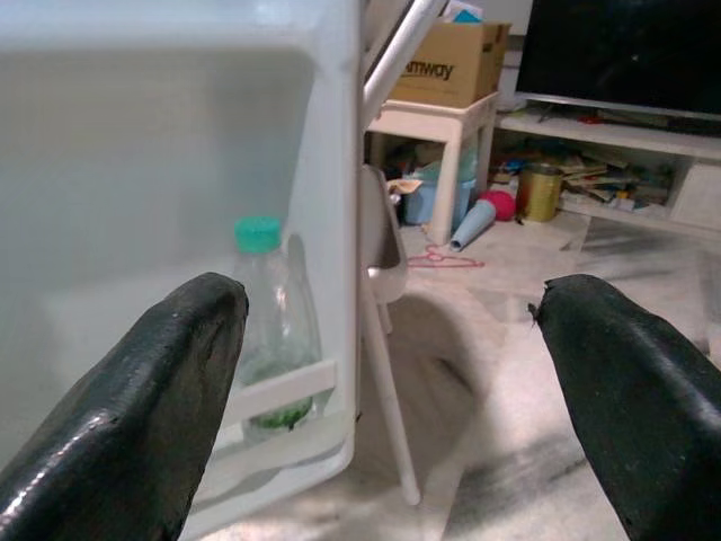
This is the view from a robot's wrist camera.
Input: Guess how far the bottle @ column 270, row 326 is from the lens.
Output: The camera is 14.8 inches from the bottle @ column 270, row 326.
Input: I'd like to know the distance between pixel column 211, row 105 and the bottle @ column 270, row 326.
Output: It comes to 7.2 inches.
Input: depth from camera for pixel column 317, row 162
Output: Depth: 11.0 inches.
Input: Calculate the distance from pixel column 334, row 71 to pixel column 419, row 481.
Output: 27.5 inches or so.
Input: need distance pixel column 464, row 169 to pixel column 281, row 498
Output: The distance is about 48.7 inches.
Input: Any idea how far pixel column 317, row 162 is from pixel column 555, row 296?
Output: Somewhere around 8.2 inches.
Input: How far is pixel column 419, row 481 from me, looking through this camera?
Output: I'd say 29.7 inches.
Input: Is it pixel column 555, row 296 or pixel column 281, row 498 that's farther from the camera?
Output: Pixel column 281, row 498 lies farther out.
